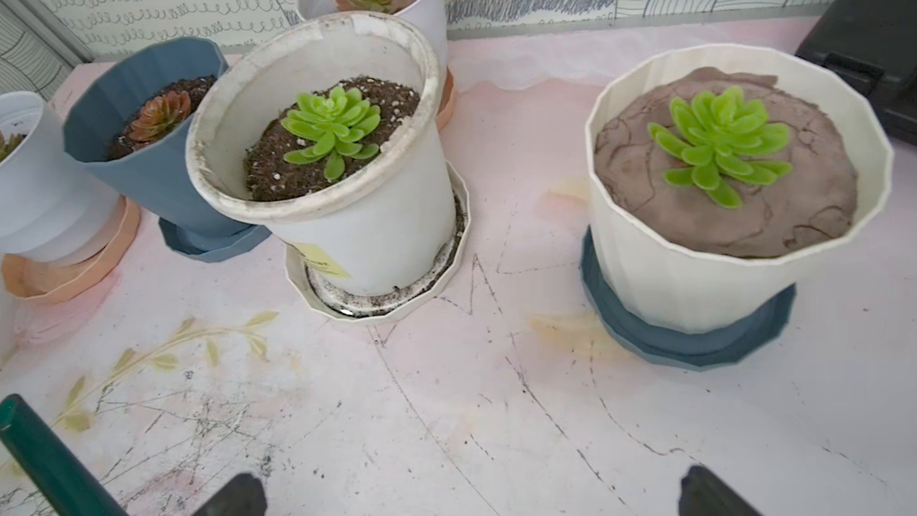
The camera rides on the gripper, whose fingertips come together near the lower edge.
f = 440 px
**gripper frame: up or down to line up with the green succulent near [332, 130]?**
In gripper coordinates, pointing straight at the green succulent near [332, 130] requires the gripper to move up.

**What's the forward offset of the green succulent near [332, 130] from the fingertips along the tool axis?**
21.9 cm along the approach axis.

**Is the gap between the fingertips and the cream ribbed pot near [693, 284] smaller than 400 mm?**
Yes.

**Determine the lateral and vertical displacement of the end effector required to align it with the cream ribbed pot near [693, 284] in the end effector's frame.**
To center the cream ribbed pot near [693, 284] on the tool axis, the gripper moves 11.3 cm right and 2.7 cm down.

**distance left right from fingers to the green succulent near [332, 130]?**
Roughly 8.7 cm left for the green succulent near [332, 130].

